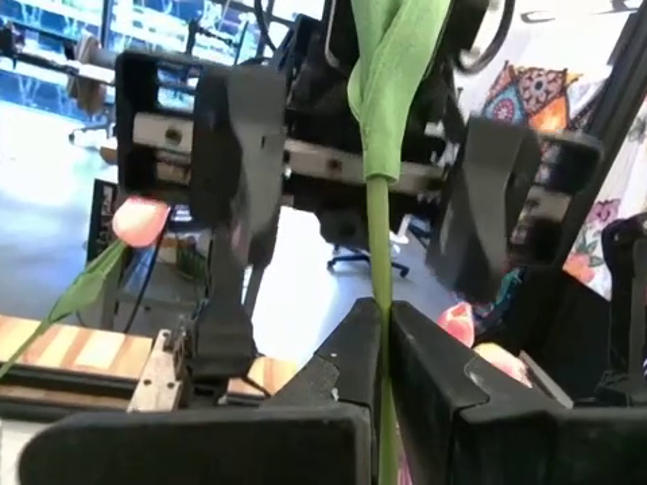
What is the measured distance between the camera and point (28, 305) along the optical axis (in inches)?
77.18

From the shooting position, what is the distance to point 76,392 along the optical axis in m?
0.549

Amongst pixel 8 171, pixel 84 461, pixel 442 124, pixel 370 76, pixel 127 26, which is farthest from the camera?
pixel 127 26

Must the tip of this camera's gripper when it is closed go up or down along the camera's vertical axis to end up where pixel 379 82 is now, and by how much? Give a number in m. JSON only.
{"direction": "up", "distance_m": 0.059}

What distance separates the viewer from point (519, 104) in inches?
117.35

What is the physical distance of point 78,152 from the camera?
3.922 m

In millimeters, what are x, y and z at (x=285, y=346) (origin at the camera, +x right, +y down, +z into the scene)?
(-194, 536, 2249)

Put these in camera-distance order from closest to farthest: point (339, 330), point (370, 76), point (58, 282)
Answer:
point (339, 330), point (370, 76), point (58, 282)

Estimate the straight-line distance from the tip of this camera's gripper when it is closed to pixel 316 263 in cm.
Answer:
320.4

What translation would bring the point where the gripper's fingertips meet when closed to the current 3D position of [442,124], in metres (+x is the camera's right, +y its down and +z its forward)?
(0.031, -0.066, 0.058)

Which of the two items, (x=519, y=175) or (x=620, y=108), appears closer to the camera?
(x=519, y=175)

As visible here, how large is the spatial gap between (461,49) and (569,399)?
2778 millimetres

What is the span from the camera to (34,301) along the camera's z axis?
200.0 centimetres

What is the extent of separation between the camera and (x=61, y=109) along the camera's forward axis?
12.586 ft

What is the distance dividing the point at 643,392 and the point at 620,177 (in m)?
1.999

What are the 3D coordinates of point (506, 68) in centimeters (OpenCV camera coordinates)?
(135.3, -129.1, 316.4)

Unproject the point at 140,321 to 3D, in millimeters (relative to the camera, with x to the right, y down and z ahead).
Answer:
(-789, 342, 1923)

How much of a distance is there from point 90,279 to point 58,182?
3.434 meters

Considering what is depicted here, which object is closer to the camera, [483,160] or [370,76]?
[370,76]

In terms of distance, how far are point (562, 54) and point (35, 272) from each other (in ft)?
11.811

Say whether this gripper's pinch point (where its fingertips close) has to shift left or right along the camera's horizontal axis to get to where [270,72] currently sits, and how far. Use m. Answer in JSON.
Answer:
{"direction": "left", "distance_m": 0.033}

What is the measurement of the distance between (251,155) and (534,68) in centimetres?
335.6

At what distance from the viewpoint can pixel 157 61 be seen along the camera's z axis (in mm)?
150

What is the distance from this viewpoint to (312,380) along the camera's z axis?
67mm

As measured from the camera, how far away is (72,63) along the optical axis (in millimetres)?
3460

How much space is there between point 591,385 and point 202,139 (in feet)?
8.823
